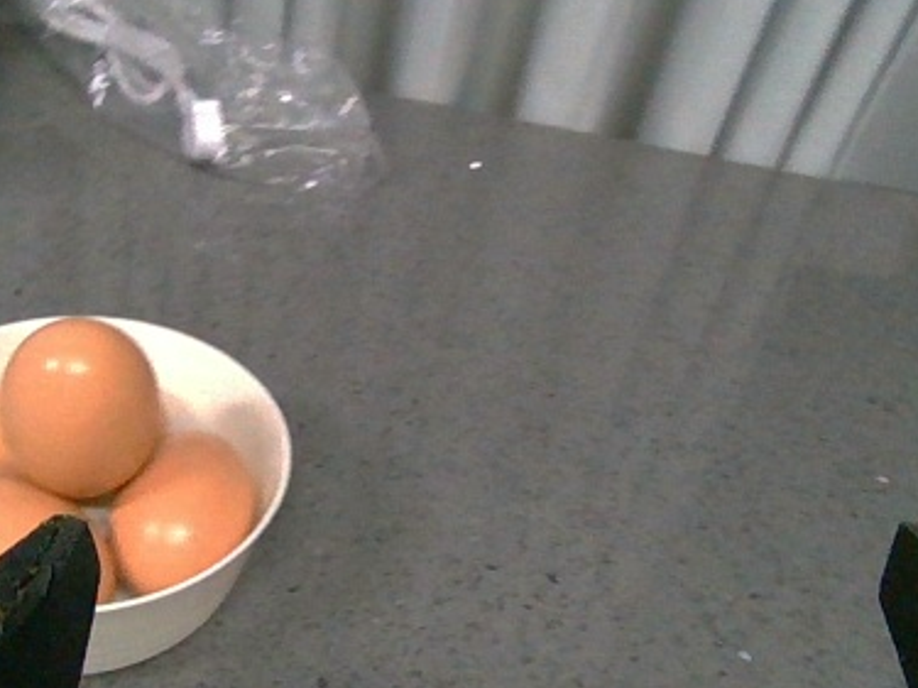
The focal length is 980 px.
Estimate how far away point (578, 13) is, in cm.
64.3
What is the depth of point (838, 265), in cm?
57.4
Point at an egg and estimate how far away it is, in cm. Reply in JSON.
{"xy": [184, 512], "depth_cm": 26.8}
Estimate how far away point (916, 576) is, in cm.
9.5
